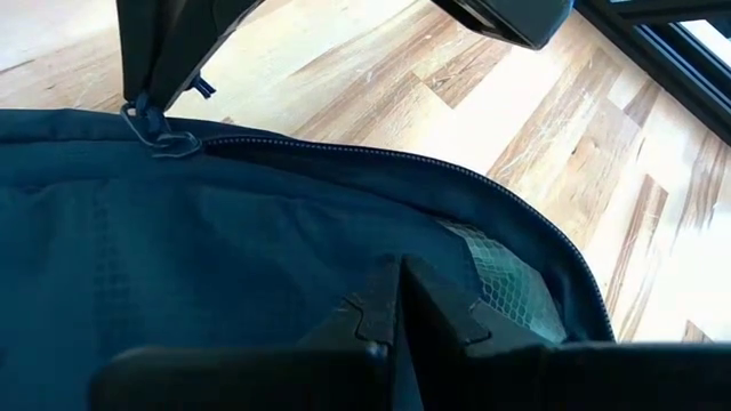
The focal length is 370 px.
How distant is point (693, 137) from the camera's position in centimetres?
34.7

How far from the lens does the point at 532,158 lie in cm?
27.1

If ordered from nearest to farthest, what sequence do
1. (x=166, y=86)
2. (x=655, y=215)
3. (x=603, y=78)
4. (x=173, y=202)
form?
(x=166, y=86)
(x=173, y=202)
(x=655, y=215)
(x=603, y=78)

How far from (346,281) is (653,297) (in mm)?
240

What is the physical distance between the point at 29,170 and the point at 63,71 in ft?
0.280

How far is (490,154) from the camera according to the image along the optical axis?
0.850 feet

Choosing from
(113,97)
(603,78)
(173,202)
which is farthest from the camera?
(603,78)

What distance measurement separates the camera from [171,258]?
5.36 inches

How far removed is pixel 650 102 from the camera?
0.347 m

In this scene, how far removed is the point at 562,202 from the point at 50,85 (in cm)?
31.4

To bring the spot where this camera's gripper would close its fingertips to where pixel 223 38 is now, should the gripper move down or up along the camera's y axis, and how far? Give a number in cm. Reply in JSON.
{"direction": "up", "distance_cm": 6.8}

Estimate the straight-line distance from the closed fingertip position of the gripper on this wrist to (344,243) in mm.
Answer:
42

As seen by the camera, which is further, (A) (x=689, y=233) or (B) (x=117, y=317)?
(A) (x=689, y=233)

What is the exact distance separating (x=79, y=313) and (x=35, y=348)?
1.5 cm

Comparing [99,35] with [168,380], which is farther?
[99,35]

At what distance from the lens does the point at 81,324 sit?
0.410 ft

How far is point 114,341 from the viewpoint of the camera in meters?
0.125

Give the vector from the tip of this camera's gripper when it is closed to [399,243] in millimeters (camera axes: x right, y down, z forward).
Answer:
(2, -5, 39)

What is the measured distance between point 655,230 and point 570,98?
0.124 m

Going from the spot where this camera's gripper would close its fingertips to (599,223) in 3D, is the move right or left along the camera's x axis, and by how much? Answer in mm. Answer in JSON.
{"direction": "right", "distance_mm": 158}

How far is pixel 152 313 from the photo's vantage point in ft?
0.426

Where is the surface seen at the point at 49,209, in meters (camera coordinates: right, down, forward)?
(-0.115, 0.000, 0.132)

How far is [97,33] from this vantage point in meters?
0.201

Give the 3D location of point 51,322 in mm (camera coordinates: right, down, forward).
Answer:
(-107, 38, 123)

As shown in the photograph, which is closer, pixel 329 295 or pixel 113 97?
pixel 329 295

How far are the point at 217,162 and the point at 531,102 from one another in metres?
0.251

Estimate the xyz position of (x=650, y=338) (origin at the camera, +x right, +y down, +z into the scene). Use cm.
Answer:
(18.7, 8.6, 24.2)
